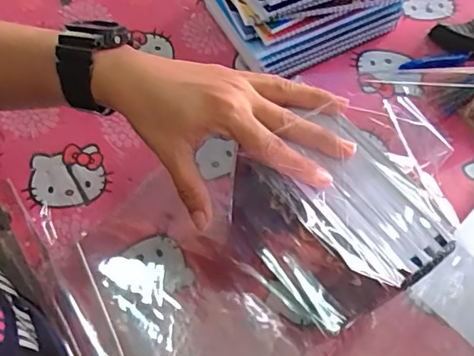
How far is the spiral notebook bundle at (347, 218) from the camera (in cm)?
40.9
